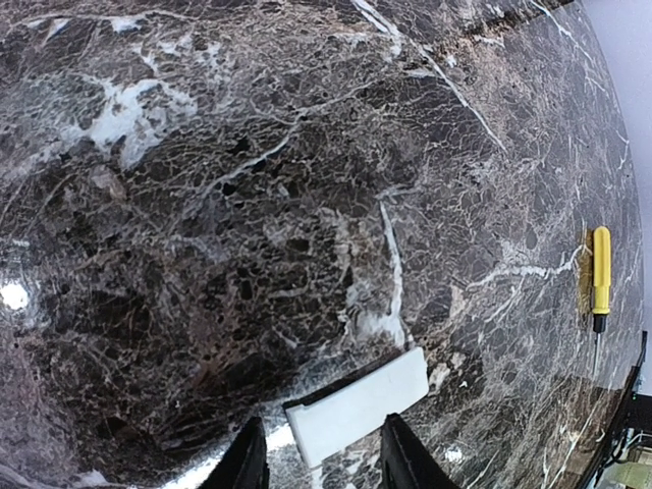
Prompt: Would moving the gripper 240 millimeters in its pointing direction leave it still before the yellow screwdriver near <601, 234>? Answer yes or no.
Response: No

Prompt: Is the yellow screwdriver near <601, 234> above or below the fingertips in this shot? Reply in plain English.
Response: The yellow screwdriver near <601, 234> appears above the fingertips in the shot.

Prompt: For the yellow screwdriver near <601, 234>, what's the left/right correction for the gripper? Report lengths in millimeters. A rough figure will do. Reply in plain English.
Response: About 263 millimeters to the right, I think.

